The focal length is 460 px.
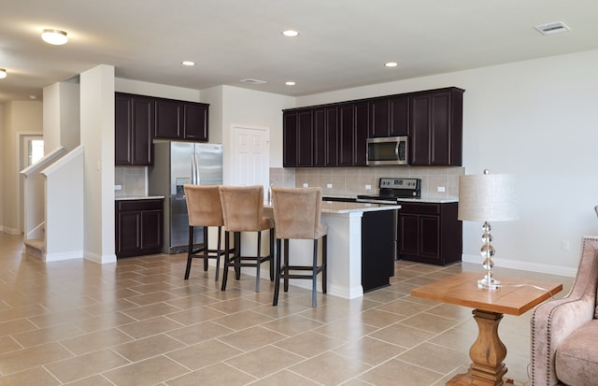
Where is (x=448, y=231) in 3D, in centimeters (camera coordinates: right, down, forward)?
(207, 53, 634)

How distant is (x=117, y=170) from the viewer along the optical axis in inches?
288

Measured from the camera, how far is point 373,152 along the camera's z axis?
7430 mm

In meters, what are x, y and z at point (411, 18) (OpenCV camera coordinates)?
(1.10, -1.70, 4.46)

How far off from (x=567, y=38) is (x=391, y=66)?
218 cm

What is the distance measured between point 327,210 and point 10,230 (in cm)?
846

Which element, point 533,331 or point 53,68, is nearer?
point 533,331

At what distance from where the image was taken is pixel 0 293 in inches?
188

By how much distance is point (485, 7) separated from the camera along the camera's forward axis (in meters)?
4.17

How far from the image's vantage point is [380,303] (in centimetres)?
439

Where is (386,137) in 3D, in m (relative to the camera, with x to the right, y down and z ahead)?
(1.38, -0.87, 7.21)

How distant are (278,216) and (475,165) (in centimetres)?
358

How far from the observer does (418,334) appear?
11.6 ft

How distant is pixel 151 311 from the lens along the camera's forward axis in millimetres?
4105

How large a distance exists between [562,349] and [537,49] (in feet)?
14.9

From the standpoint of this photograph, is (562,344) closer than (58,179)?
Yes

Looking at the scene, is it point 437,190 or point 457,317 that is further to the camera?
point 437,190

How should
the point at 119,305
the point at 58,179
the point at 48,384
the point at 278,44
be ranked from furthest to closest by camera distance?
the point at 58,179, the point at 278,44, the point at 119,305, the point at 48,384

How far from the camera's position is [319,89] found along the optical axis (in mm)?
8266

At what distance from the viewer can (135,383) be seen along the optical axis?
2.67 m

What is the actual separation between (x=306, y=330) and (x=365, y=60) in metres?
3.89

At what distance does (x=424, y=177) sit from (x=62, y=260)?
219 inches

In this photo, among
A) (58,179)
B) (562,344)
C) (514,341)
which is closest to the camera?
(562,344)
